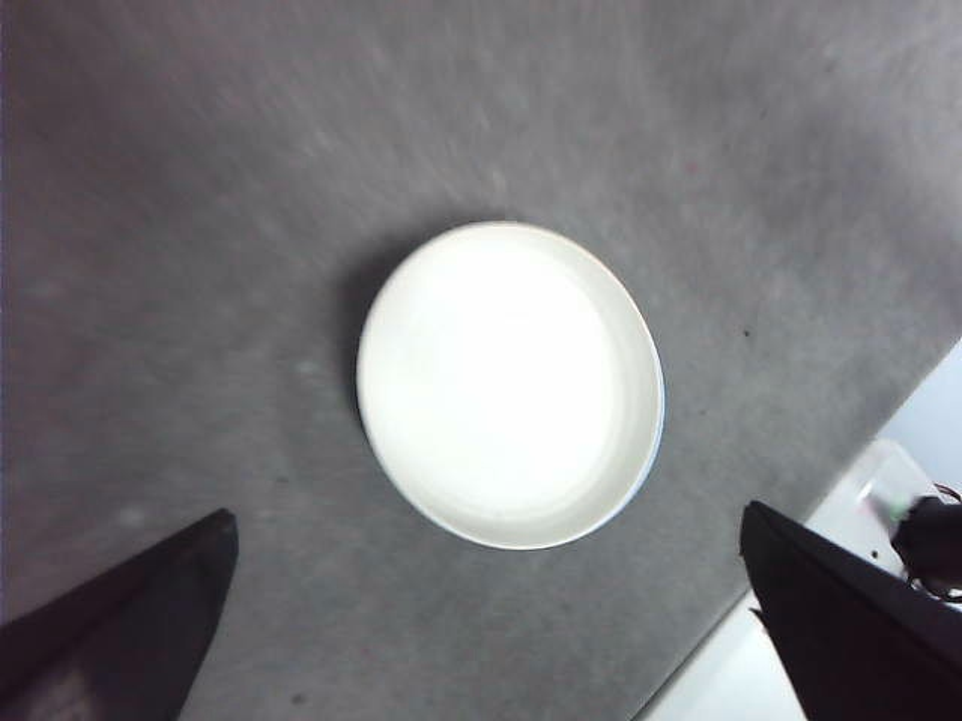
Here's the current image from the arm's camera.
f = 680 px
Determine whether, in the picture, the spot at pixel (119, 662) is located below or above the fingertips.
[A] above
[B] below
B
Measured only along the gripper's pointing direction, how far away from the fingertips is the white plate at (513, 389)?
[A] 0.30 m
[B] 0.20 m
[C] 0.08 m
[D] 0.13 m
A
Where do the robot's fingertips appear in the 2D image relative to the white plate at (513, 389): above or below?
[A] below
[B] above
A
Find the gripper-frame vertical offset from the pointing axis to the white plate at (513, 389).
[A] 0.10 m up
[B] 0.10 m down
B
